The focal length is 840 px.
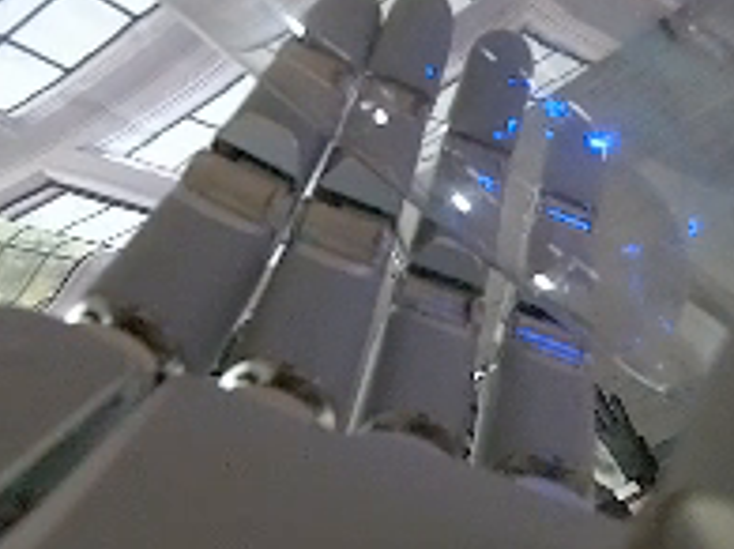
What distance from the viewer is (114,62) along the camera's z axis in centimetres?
63.8

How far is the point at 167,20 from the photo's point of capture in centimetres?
61.9

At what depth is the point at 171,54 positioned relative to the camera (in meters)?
0.650

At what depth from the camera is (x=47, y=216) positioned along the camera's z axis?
80.3 centimetres

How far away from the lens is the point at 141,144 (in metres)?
0.746
